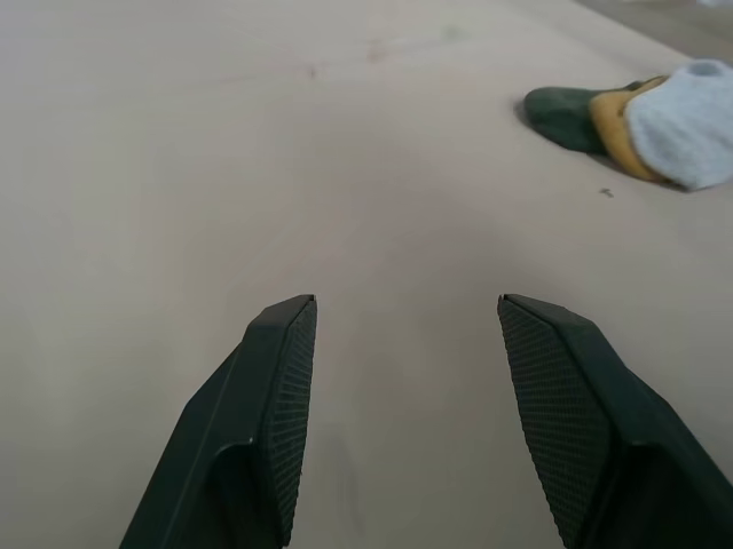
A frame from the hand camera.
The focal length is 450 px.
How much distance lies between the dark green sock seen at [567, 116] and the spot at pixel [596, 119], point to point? 19 millimetres
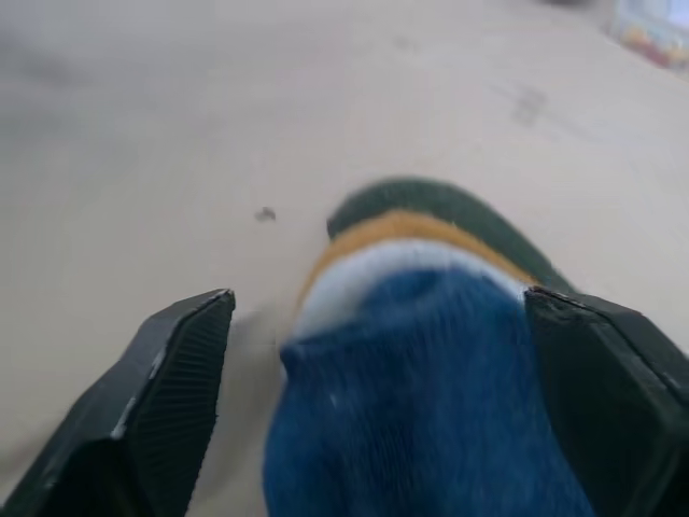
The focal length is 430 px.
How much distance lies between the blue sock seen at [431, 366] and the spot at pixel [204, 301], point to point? 52 millimetres
